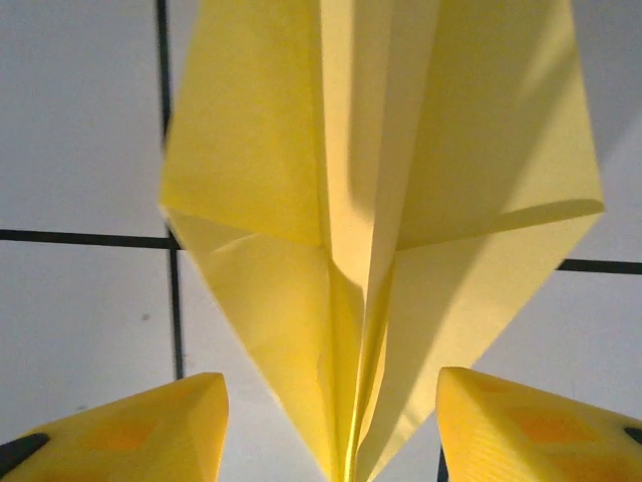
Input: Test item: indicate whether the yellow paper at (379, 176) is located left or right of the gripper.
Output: right
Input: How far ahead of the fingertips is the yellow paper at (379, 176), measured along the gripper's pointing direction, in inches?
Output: 1.6 inches
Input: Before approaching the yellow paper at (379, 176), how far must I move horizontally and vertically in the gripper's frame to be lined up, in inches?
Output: right: 0.6 inches, up: 1.6 inches
